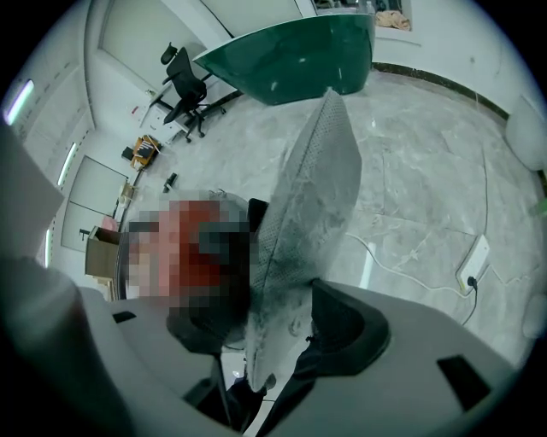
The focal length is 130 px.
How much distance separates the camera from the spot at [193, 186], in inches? 38.2 in
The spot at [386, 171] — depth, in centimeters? 41.0 cm
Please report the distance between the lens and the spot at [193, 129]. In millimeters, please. 1445 mm
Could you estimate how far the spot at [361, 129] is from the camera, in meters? 0.500 m
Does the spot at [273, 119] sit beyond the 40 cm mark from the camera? yes
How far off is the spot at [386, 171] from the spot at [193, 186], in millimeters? 1266 mm
